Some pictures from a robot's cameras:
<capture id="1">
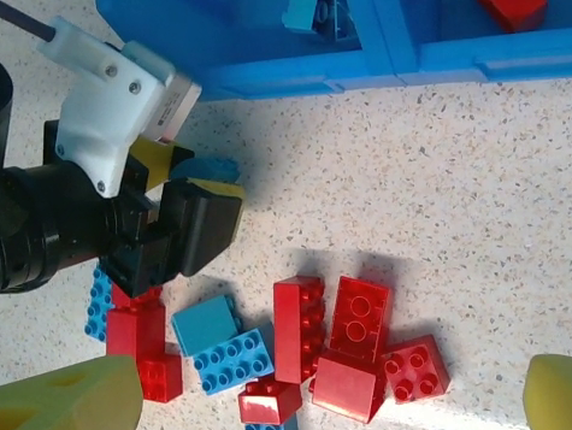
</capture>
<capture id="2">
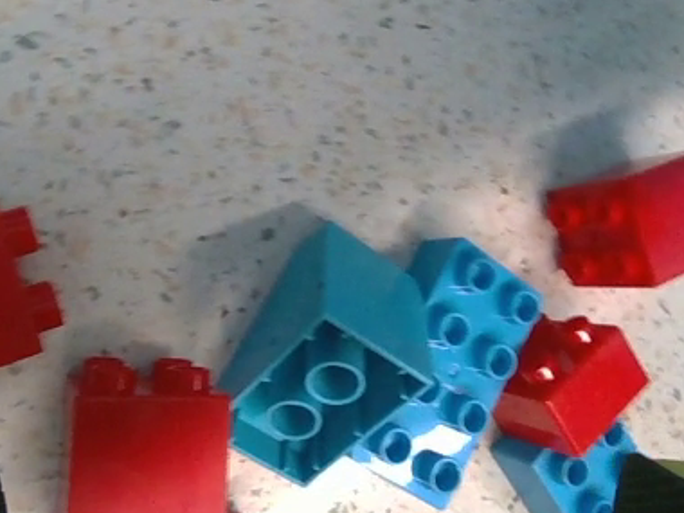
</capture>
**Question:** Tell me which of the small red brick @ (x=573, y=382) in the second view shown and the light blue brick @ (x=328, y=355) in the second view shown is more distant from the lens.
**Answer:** small red brick

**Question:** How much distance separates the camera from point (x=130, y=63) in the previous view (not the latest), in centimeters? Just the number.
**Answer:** 23.2

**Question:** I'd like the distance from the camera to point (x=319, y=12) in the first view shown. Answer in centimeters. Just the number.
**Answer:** 28.8

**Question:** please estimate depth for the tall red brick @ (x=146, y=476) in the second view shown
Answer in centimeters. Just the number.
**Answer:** 13.7

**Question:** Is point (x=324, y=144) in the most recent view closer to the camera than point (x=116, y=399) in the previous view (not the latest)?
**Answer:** Nope.

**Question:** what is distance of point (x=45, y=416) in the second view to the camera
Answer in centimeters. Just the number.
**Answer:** 15.8

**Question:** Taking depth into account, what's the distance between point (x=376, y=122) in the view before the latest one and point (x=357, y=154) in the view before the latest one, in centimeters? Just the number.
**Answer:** 2.5

